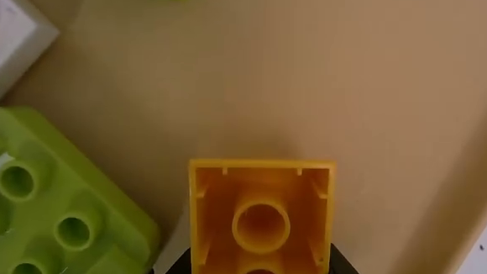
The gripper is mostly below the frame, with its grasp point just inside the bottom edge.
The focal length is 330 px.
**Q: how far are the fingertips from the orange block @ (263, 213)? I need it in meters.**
0.022 m

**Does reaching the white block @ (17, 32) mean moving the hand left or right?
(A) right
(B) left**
(B) left

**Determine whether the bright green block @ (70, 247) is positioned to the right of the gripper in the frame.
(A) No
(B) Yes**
(A) No

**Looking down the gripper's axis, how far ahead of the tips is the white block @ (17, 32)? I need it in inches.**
0.4 in

